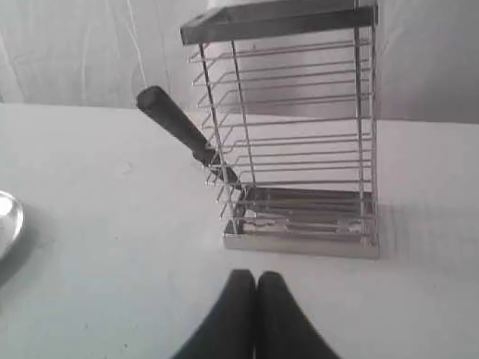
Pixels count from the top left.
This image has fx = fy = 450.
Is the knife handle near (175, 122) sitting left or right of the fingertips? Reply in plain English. Going by the photo, left.
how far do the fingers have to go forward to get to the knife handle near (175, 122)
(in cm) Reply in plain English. 27.0 centimetres more.
